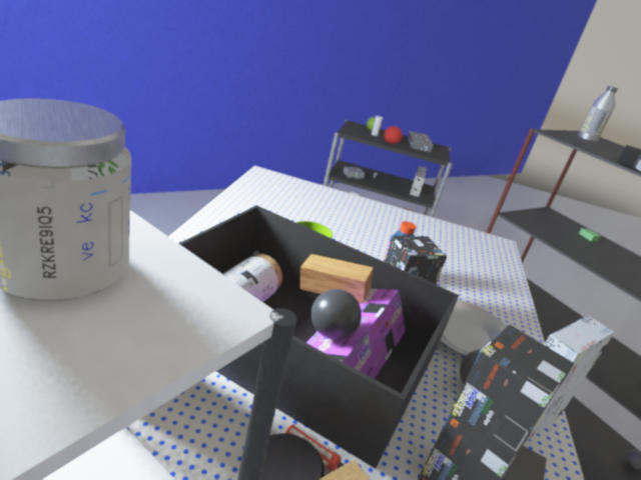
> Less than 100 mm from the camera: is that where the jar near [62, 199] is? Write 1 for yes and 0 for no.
0
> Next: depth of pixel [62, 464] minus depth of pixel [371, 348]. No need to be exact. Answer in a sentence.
I'd say -432 mm.
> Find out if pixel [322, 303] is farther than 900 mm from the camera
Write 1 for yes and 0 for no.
0
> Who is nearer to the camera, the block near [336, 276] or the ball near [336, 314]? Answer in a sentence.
The ball is closest.
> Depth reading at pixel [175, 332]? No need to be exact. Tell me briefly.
Somewhere near 288 mm.
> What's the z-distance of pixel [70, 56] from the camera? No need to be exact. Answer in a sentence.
It's roughly 2478 mm from the lens.
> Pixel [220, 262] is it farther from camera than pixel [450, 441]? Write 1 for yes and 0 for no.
1
